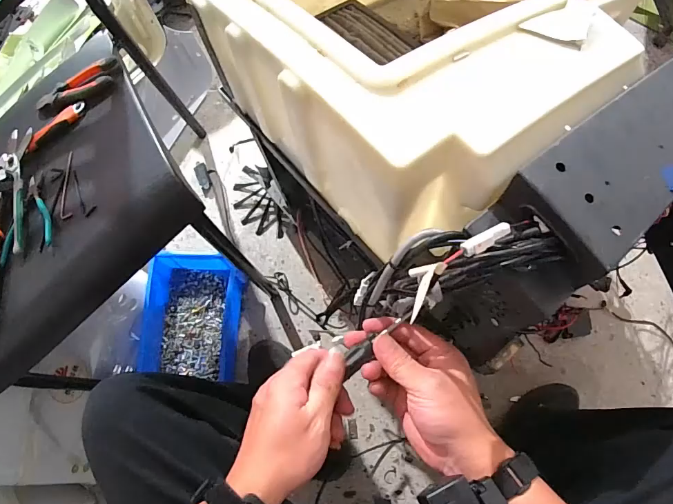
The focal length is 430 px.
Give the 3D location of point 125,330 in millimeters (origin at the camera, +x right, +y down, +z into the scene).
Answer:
(-426, 132, 762)

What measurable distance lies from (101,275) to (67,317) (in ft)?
0.238

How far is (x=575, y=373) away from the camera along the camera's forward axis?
0.726 m

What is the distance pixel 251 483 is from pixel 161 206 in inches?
12.11

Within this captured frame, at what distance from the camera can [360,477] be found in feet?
2.336

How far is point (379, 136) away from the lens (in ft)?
0.837

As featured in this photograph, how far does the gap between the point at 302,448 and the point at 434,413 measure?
95mm

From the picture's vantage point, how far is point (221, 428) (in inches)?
15.26

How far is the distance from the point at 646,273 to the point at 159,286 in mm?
1052

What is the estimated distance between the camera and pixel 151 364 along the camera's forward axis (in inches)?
31.12

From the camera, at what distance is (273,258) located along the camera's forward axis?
879 millimetres

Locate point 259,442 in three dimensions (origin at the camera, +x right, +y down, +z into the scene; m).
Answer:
(-0.057, 0.123, 0.262)

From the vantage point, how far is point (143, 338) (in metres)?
0.778

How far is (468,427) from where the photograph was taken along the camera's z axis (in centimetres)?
26.9

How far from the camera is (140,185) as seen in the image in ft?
1.438

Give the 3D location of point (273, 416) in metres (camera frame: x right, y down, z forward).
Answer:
(-0.045, 0.106, 0.268)
